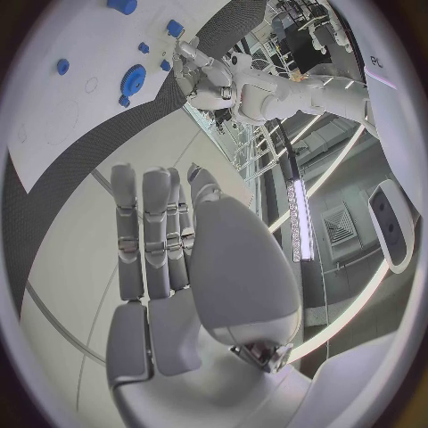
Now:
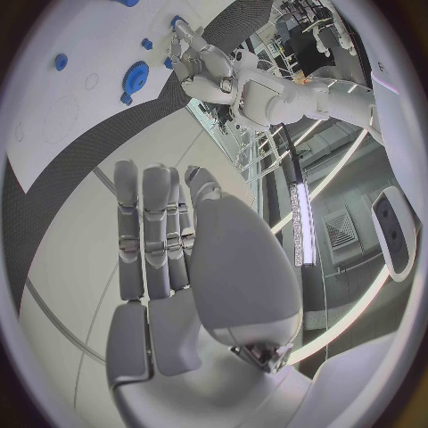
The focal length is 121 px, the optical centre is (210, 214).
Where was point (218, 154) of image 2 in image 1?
[215, 154]
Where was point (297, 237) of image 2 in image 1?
[295, 234]
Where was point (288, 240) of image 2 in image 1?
[286, 237]
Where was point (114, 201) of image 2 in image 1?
[113, 203]
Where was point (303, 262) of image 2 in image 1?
[301, 258]
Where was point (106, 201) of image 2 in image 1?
[105, 202]
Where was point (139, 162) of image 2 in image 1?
[137, 166]
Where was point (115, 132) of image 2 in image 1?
[114, 134]
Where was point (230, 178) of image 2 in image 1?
[228, 177]
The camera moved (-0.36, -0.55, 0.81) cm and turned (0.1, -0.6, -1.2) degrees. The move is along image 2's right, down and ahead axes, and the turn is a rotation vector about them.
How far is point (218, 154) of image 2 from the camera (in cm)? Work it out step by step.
In image 1: (215, 154)
Lens distortion: too large to triangulate
Depth ≈ 148.0 cm
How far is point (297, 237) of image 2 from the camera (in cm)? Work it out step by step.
In image 1: (295, 234)
Lens distortion: too large to triangulate
Depth ≈ 52.8 cm
